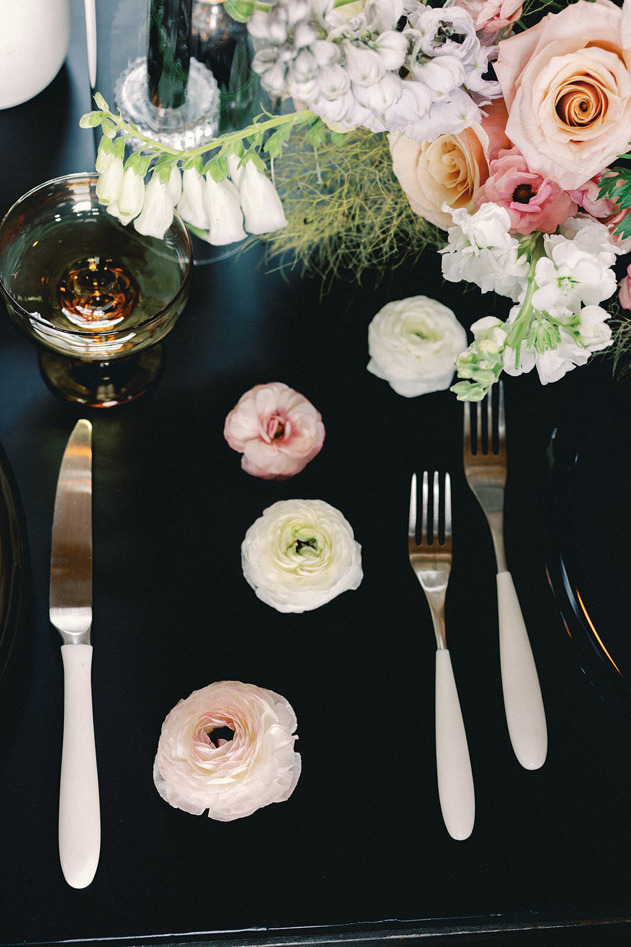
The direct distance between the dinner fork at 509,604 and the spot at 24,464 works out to 28.9 centimeters.
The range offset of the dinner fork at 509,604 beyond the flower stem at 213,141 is 10.2 centimeters.
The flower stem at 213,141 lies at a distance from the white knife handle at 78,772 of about 31.5 centimeters.
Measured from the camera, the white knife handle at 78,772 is 51.7 centimeters away.
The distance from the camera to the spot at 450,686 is 55.5 centimeters.
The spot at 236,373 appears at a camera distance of 63.6 centimeters.
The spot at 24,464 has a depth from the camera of 59.3 centimeters.
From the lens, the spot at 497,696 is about 56.8 centimeters away.
